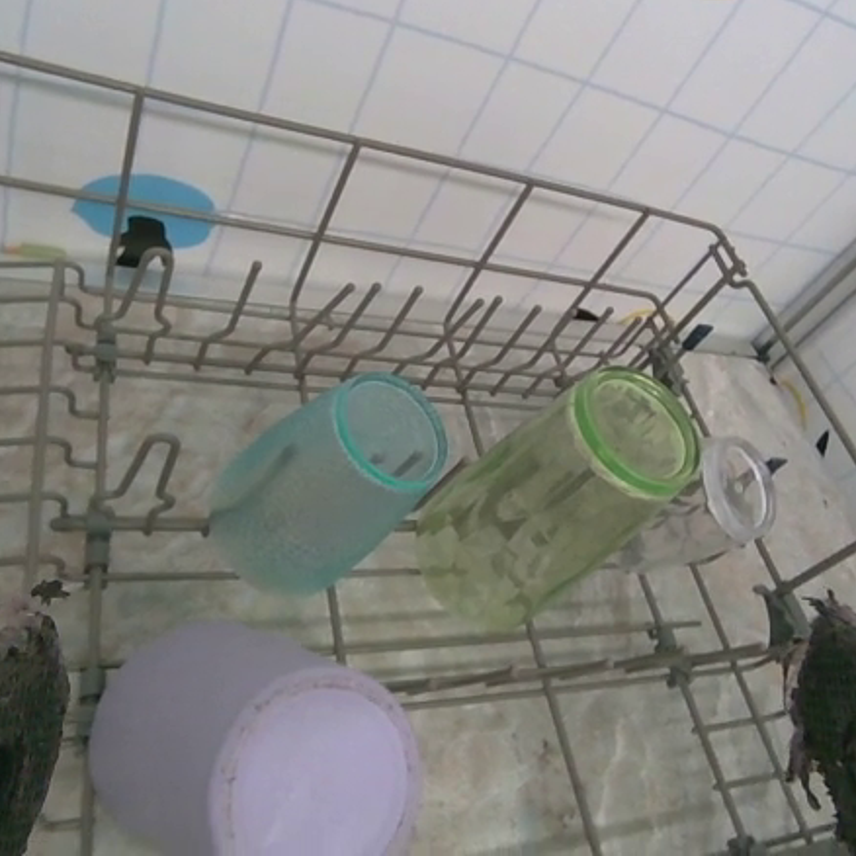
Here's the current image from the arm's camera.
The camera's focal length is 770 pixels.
[request] To bring the lavender cup at (x=251, y=759) within the gripper's grasp, should the gripper travel toward the camera image's right side?
[reply] no
[request] Someone says the teal cup at (x=319, y=485) is farther from the camera than the lavender cup at (x=251, y=759). Are they right?
[reply] yes
